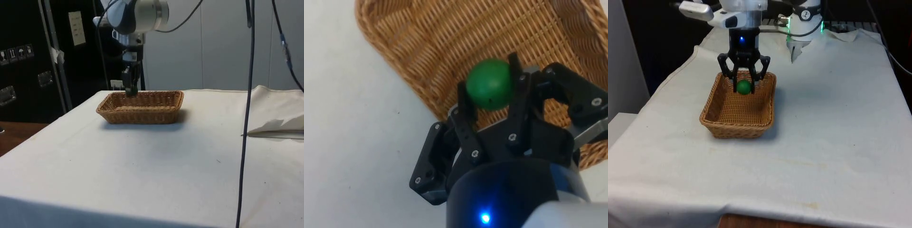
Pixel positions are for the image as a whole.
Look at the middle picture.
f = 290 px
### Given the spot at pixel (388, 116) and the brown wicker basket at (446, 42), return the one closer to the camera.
brown wicker basket at (446, 42)

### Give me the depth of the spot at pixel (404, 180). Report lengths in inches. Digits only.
18.0

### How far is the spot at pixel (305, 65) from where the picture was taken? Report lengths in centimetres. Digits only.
35.8

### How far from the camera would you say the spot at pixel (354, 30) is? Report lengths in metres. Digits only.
0.332

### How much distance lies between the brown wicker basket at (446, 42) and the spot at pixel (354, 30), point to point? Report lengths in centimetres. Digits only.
10.7

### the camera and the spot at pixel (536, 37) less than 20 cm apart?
no

